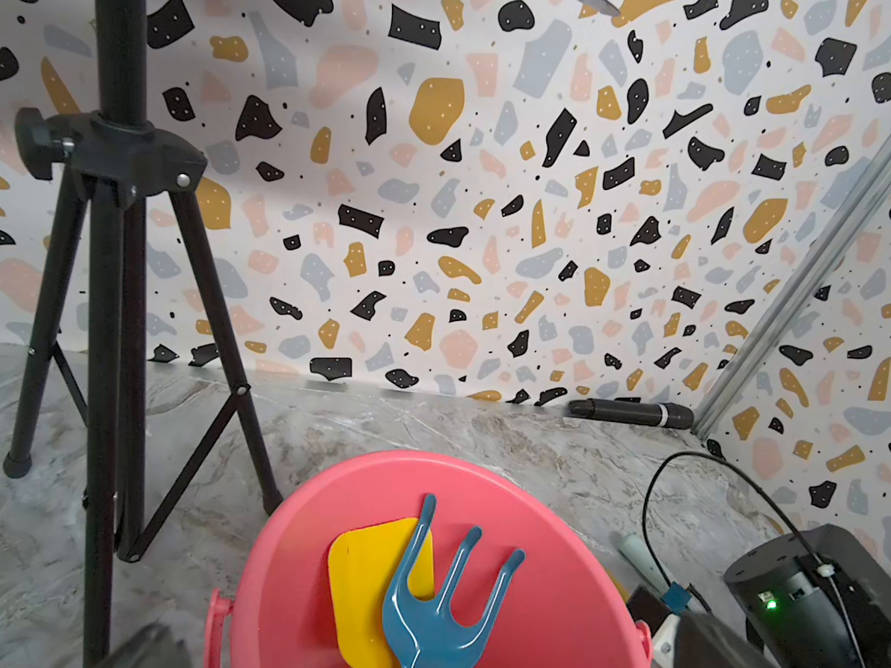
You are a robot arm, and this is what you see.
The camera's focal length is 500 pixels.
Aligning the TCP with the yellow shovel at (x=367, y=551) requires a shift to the left.
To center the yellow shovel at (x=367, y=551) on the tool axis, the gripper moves 1.6 inches left and 6.4 inches down.
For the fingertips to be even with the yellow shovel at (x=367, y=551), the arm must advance 7.0 inches.
